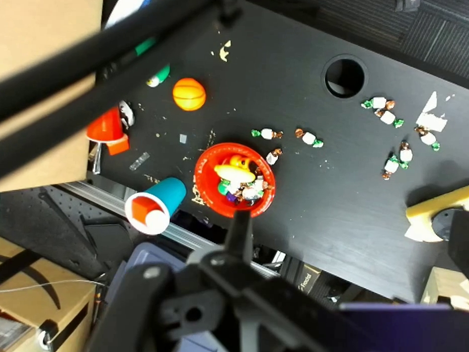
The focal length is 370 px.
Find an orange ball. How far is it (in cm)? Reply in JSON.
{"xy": [189, 94], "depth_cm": 72.2}
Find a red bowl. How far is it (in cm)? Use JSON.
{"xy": [207, 194], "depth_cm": 79.4}
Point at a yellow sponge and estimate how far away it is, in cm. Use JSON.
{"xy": [446, 202], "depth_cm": 71.3}
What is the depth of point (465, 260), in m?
0.15
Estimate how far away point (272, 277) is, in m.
0.10
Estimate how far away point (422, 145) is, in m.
0.71
